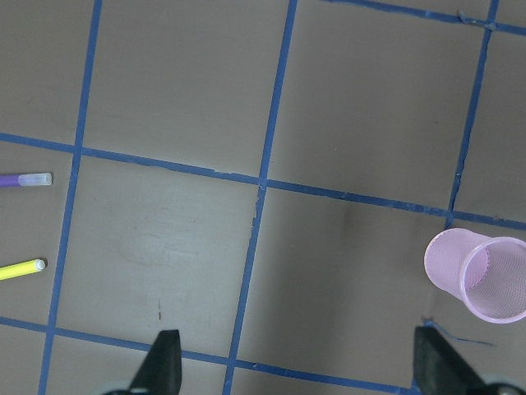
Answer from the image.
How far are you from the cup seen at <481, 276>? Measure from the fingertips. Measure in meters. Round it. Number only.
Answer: 0.41
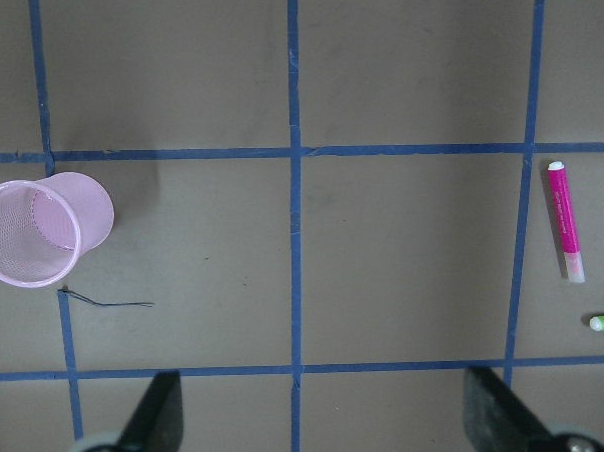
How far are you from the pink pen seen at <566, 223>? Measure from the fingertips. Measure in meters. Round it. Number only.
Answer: 0.43
